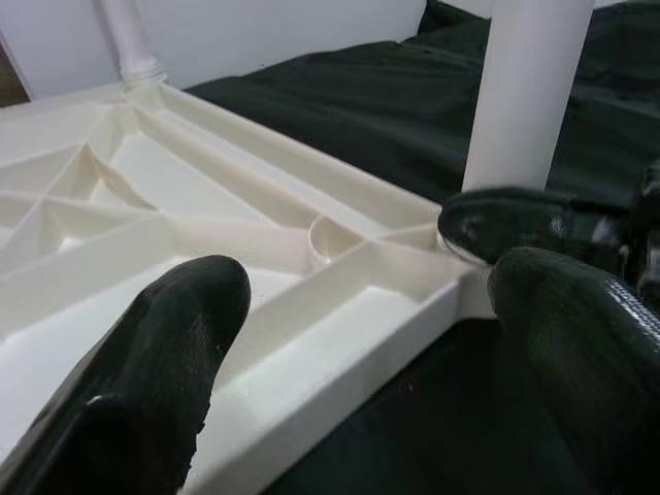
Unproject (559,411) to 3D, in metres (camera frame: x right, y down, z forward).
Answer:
(0.039, 0.029, 0.073)

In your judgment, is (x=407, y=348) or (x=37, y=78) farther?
(x=37, y=78)

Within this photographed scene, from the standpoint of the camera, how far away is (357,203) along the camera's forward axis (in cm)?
25.1

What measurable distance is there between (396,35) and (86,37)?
56.8 centimetres

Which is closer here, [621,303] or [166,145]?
[621,303]

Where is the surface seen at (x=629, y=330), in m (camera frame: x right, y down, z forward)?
(0.044, 0.013, 0.063)

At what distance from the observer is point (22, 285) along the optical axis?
19.6 centimetres

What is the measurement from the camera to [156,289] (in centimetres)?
7.4

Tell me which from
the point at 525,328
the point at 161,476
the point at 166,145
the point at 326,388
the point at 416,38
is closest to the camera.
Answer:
the point at 161,476

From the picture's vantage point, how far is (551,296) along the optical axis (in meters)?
0.078

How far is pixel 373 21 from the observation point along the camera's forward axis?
0.801 meters

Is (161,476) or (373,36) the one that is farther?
(373,36)

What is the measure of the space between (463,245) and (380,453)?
0.290 feet

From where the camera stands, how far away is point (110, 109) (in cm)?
41.1

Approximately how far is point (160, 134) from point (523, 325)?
382 millimetres

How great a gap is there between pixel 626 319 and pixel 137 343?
0.074 m

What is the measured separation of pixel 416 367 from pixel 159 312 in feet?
0.443

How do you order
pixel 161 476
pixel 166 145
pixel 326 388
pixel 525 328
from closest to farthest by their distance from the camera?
pixel 161 476 < pixel 525 328 < pixel 326 388 < pixel 166 145

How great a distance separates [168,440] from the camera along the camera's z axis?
2.44 inches

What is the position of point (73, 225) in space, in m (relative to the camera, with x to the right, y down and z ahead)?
(-0.159, -0.013, 0.252)

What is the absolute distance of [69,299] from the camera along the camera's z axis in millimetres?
207

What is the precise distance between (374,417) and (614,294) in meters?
0.115

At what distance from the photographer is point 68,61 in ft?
1.635
